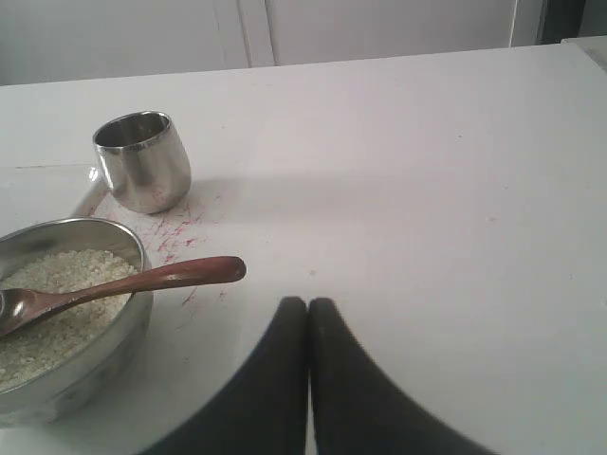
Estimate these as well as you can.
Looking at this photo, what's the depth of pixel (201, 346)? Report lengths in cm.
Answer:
~32.1 centimetres
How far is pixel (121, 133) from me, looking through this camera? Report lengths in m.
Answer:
~0.438 metres
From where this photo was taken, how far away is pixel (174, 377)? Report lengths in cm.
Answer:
~30.4 centimetres
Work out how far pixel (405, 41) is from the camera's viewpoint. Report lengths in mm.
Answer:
~1097 millimetres
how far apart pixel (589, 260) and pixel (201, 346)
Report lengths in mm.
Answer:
~286 millimetres
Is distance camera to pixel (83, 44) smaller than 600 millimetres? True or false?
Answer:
False
